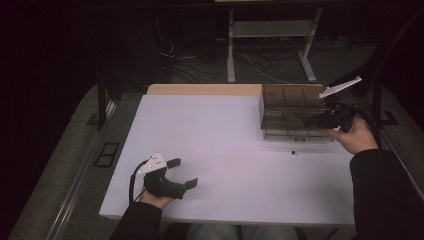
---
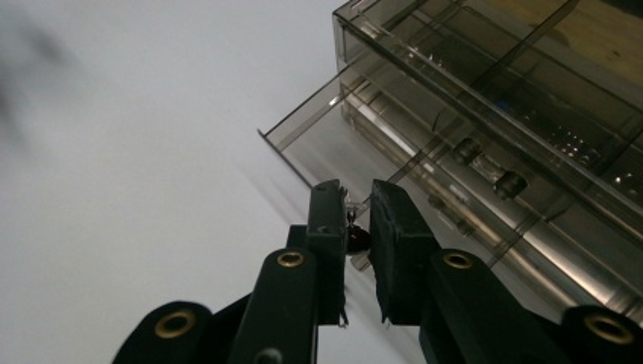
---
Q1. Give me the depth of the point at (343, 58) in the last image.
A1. Roughly 8 inches.

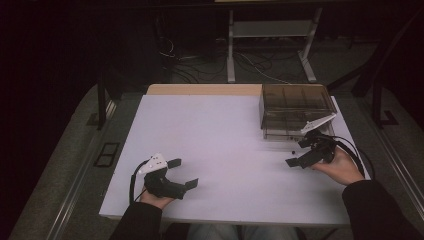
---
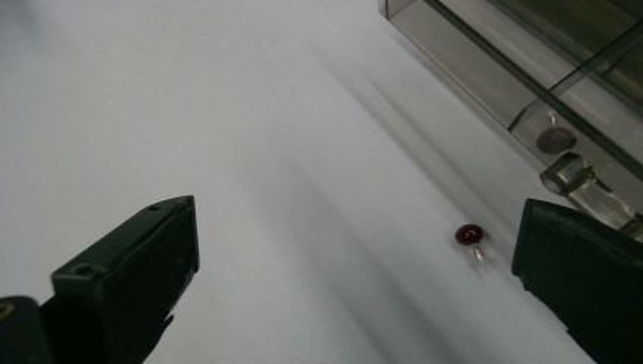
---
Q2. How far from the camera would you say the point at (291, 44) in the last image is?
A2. Roughly 8 inches.

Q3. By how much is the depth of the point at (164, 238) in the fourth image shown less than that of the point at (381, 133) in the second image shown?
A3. 7 inches.

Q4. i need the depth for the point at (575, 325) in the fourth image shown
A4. Roughly 3 inches.

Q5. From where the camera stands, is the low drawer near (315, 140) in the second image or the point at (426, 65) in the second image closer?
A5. The point at (426, 65) in the second image.

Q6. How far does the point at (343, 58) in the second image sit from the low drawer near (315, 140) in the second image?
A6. Roughly 3 inches.

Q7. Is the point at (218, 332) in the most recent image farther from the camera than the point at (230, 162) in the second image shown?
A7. No.

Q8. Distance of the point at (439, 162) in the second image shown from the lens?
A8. Roughly 8 inches.

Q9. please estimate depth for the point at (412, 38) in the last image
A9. Roughly 7 inches.

